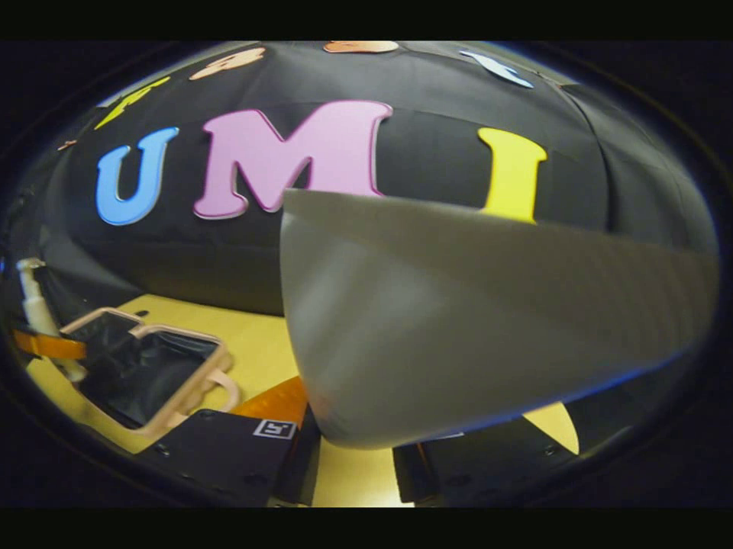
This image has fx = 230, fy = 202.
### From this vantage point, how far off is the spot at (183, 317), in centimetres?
About 45.0 centimetres.

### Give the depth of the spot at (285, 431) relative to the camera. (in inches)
It's about 2.4 inches away.

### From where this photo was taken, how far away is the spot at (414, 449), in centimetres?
6.6 centimetres, roughly.

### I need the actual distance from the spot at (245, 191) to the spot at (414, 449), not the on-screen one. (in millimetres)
They're about 447 millimetres apart.

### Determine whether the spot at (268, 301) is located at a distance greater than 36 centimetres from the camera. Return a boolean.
true

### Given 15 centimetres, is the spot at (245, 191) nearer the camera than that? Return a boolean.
false

